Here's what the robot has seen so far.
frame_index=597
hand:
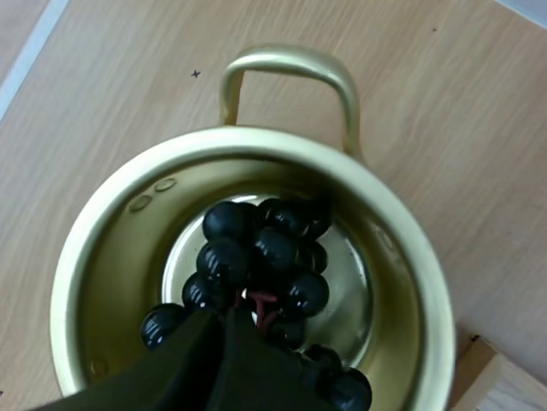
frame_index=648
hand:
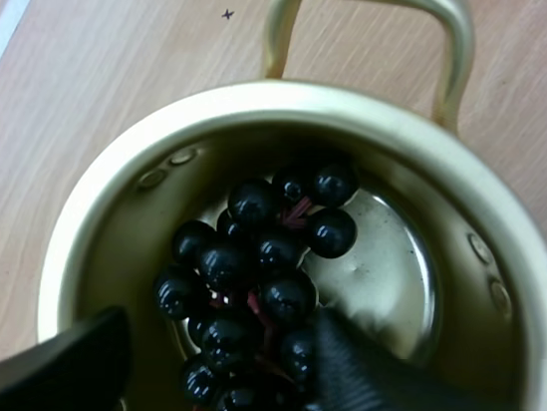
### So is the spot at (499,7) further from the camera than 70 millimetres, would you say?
yes

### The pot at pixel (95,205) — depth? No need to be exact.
around 123 millimetres

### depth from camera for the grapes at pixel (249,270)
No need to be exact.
around 143 millimetres

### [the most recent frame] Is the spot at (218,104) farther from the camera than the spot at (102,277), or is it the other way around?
the spot at (102,277)

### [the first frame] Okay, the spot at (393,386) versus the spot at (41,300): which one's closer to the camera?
the spot at (393,386)

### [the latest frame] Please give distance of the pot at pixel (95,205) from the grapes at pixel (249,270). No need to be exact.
around 58 millimetres

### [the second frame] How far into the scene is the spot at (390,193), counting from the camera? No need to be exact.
around 160 millimetres

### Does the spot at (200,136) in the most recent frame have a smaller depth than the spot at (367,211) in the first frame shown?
yes

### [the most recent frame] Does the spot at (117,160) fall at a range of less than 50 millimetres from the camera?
no

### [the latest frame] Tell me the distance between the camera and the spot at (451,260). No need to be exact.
around 141 millimetres

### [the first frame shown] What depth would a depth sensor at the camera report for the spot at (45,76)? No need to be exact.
around 245 millimetres

